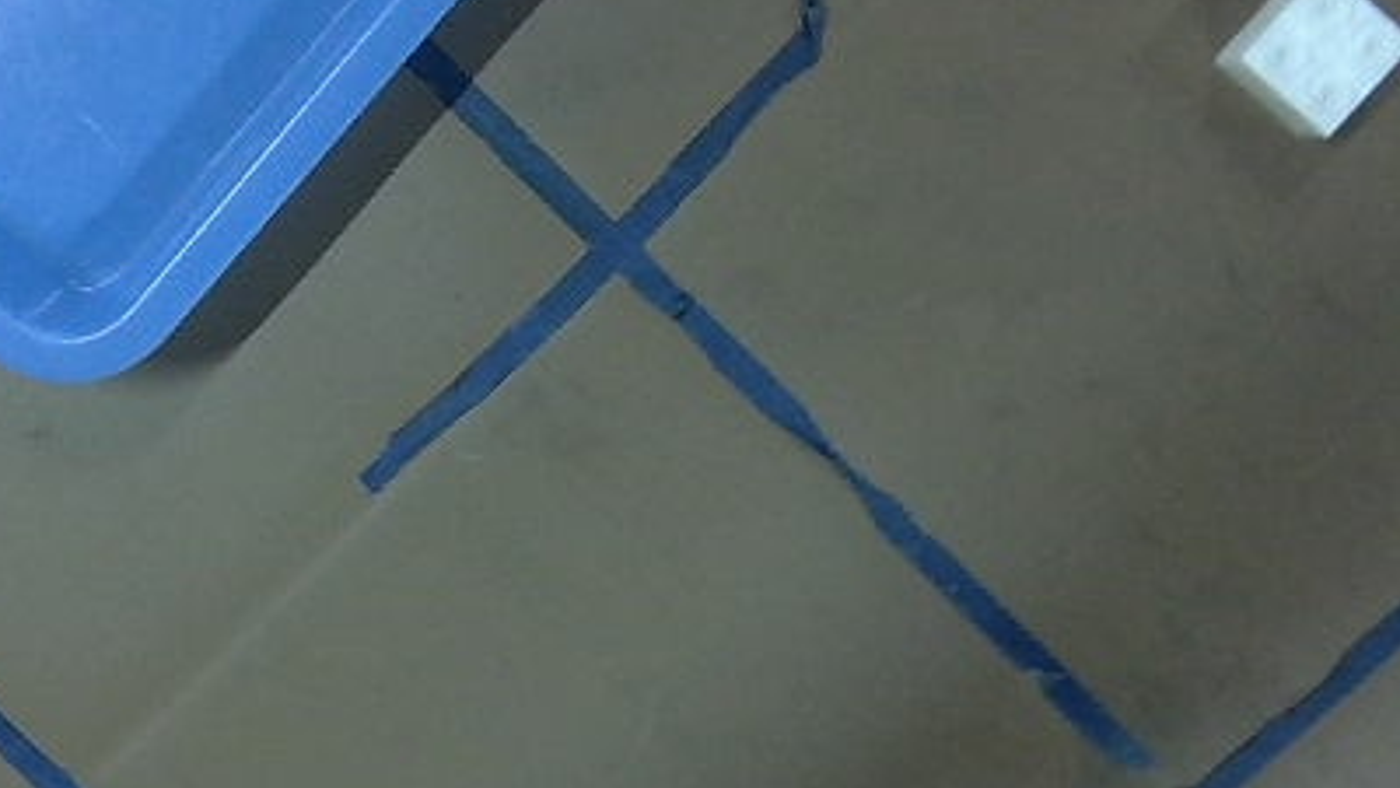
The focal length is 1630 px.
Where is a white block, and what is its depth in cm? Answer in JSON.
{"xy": [1321, 47], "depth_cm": 42.5}
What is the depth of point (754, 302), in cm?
46.6
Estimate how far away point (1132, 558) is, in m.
0.469
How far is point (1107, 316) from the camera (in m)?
0.459
